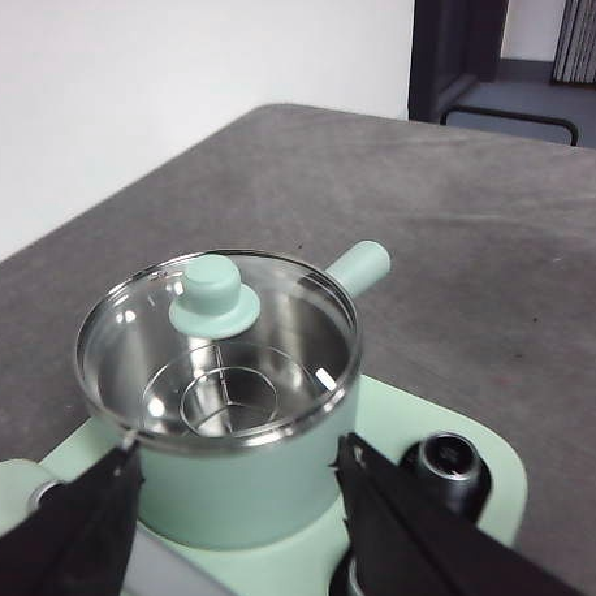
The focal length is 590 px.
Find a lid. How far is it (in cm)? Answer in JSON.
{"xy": [232, 374], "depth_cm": 37.5}
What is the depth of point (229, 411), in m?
0.374
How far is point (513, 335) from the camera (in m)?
0.512
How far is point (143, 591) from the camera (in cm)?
23.7
